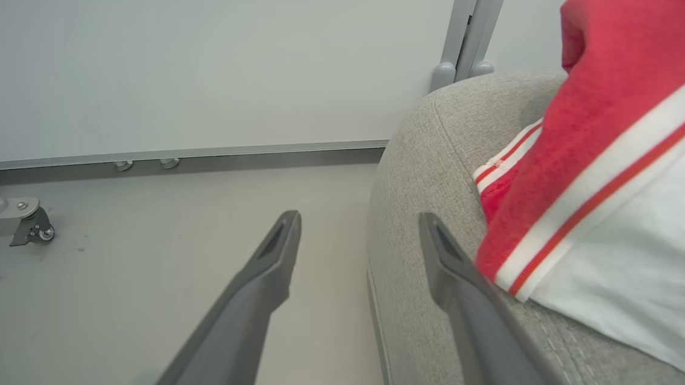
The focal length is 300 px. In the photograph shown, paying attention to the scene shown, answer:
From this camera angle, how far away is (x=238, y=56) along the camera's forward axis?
0.465 meters

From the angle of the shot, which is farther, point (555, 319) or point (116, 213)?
point (116, 213)

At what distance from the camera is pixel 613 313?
0.106 meters

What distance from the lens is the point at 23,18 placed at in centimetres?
39.4

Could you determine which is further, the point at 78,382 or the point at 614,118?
the point at 78,382

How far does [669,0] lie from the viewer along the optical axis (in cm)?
9.2

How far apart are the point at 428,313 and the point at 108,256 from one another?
1.860ft

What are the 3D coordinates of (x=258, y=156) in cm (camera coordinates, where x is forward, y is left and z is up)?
(68.6, 19.3, 8.2)

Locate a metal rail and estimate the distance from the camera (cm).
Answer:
[173, 153], 58.6 cm

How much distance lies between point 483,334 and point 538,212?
76 mm

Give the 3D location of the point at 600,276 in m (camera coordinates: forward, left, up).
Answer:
(0.105, -0.096, -0.031)

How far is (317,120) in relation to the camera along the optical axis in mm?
560

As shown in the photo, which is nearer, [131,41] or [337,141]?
[131,41]

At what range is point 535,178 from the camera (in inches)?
4.46

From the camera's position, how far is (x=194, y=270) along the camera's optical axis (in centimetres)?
49.1

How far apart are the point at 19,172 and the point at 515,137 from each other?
97.1cm

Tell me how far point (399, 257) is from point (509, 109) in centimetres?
13.3

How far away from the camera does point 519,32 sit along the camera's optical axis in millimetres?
471
